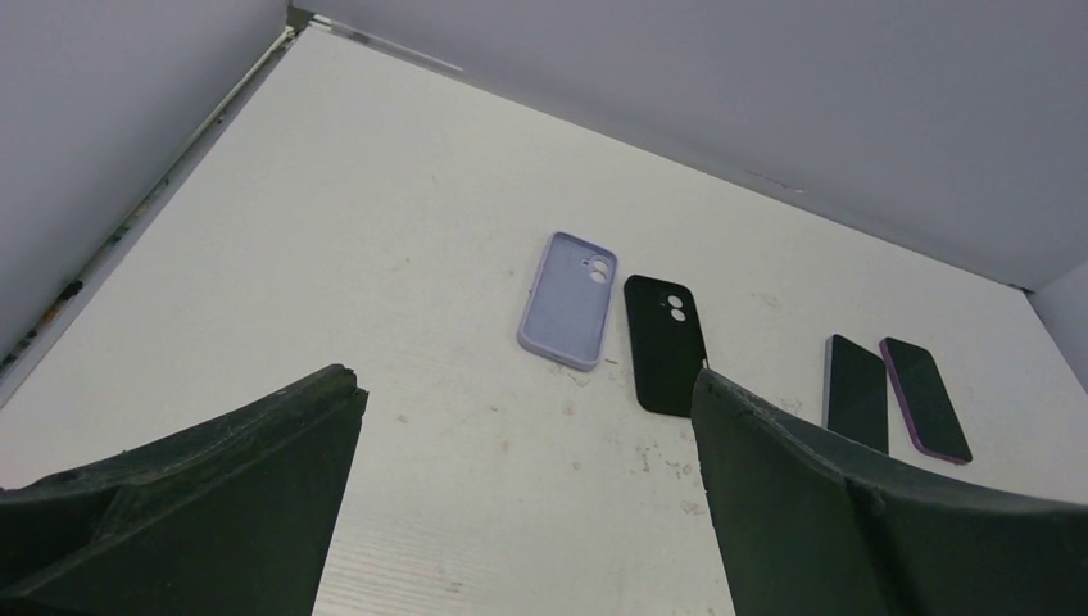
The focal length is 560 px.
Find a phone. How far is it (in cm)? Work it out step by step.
Location: (934, 429)
Edges: (900, 340), (947, 460)
Apparent size = √((947 - 900)² + (460 - 340)²) = 129 px
Actual size ≈ 14.5 cm
Distance from the camera = focal length × actual size / apparent size = 560 × 14.5 / 129 = 62.9 cm
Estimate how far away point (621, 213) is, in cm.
63.7
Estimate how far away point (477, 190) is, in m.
0.579
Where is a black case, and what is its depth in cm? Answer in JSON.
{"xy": [666, 339], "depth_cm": 53.3}
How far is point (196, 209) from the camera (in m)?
0.454
